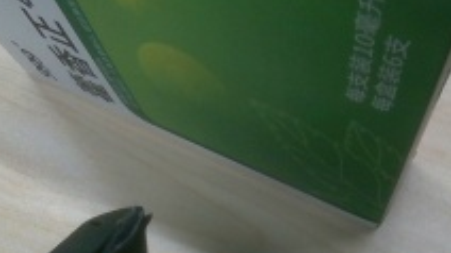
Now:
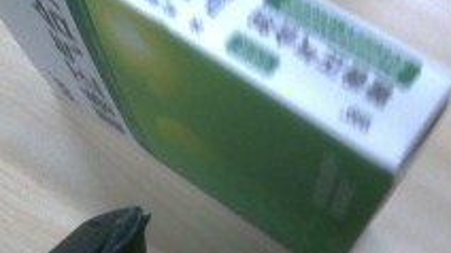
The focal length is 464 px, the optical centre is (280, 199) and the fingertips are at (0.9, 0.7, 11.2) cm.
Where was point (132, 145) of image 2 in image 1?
[123, 114]
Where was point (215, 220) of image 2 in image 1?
[232, 182]
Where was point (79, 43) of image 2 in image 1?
out of view
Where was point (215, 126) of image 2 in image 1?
[204, 23]
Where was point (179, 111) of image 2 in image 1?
[161, 24]
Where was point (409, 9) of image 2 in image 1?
out of view
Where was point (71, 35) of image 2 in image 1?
out of view
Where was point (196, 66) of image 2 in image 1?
out of view
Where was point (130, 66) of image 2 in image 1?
out of view
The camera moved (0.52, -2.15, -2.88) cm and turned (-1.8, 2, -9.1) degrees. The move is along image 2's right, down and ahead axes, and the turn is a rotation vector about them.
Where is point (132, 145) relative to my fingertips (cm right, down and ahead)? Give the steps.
Match in image 1: (123, 114)
Lens distortion: small
With the camera's turn undone = (123, 114) rotated by (1.8, -2, 9.1) degrees = (121, 72)
Disparity in y = 72 − 145 = -73 px
Pixels from centre = 72 − 199 = -127 px
Depth = (focal length × move down − pixels from centre × move ahead) / disparity = (464 × (-2.15) − (-127) × (-2.88)) / (-73) = (-997.6 − 365.76) / (-73) = -1363.36 / (-73) = 18.7 cm
Right of the camera = (x − centre x) × depth / focal length = (132 − 280) × 18.7 / 464 = -6.0 cm
Down from the camera = (y − centre y) × depth / focal length = (145 − 199) × 18.7 / 464 = -2.2 cm
Offset = (right, down, depth) − fingertips = (-6.0, -2.2, 18.7) − (0.9, 0.7, 11.2) = (-6.9, -2.9, 7.5) cm
Would closing now pinch that exact spot? no
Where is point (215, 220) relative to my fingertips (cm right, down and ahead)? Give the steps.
Match in image 1: (232, 182)
Lens distortion: small
With the camera's turn undone = (232, 182) rotated by (1.8, -2, 9.1) degrees = (220, 159)
Disparity in y = 159 − 220 = -61 px
Pixels from centre = 159 − 199 = -40 px
Depth = (focal length × move down − pixels from centre × move ahead) / disparity = (464 × (-2.15) − (-40) × (-2.88)) / (-61) = (-997.6 − 115.2) / (-61) = -1112.8 / (-61) = 18.2 cm
Right of the camera = (x − centre x) × depth / focal length = (215 − 280) × 18.2 / 464 = -2.5 cm
Down from the camera = (y − centre y) × depth / focal length = (220 − 199) × 18.2 / 464 = 0.8 cm
Offset = (right, down, depth) − fingertips = (-2.5, 0.8, 18.2) − (0.9, 0.7, 11.2) = (-3.4, 0.1, 7.0) cm
Would closing now pinch that exact spot? no
